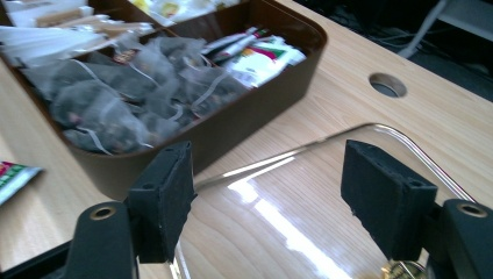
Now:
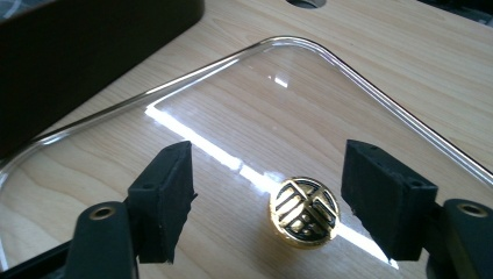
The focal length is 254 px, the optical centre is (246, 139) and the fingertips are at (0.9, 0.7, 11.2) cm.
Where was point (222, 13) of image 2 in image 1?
[321, 92]
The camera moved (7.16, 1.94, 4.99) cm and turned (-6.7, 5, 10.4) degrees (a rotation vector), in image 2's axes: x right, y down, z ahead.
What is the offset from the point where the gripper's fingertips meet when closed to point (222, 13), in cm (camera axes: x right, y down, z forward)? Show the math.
Same point in image 1: (321, 92)
Lens distortion: small
Corrected for the turn = (321, 92) rotated by (6.7, -5, -10.4) degrees = (287, 51)
Parallax in x = 287 - 222 = 65 px
Pixels from centre = 287 - 246 = 41 px
Depth = (focal length × move right - pixels from centre × move ahead) / parallax = (254 × 7.16 - 41 × 4.99) / 65 = (1818.64 - 204.59) / 65 = 1614.05 / 65 = 24.8 cm
Right of the camera ≈ -2.3 cm
Down from the camera ≈ -12.4 cm
Offset = (right, down, depth) - fingertips = (-2.3, -12.4, 24.8) - (0.9, 0.7, 11.2) = (-3.2, -13.1, 13.6) cm
Between the fingers? no
